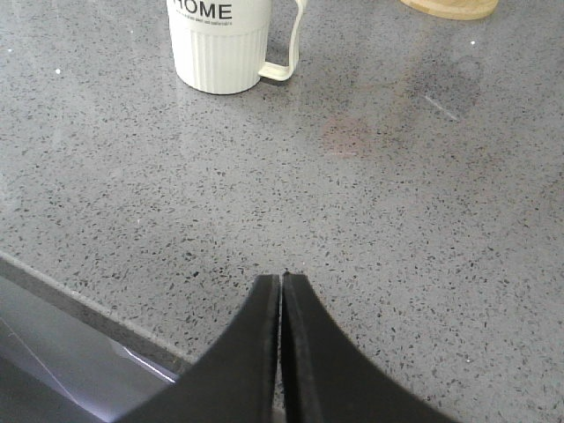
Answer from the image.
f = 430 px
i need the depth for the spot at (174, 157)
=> 12.1 inches
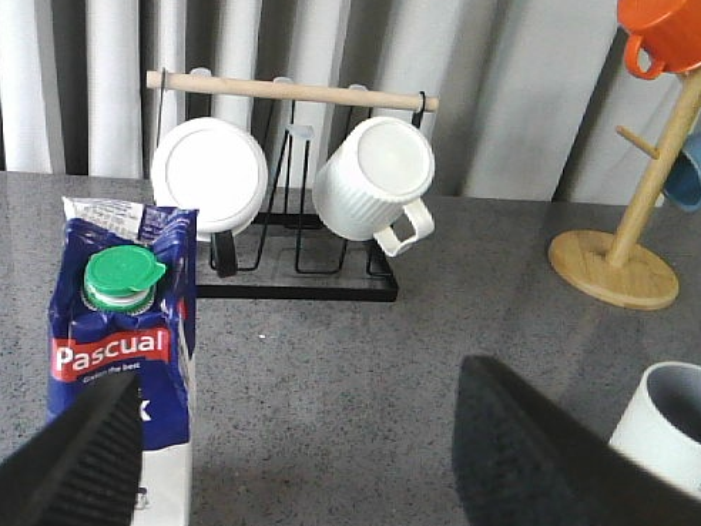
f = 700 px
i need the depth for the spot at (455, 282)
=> 27.5 inches
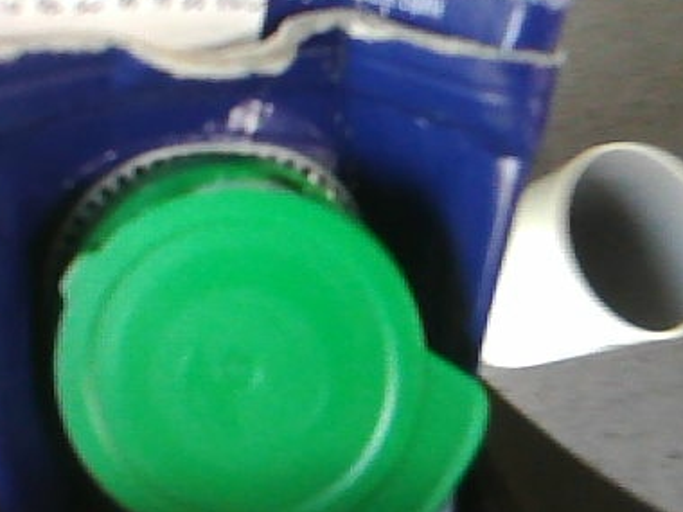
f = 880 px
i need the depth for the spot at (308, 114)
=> 3.3 inches
